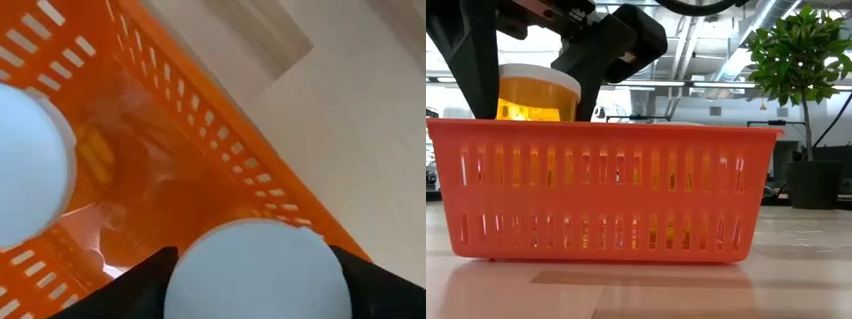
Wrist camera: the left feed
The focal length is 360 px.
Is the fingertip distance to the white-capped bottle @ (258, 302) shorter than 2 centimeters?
no
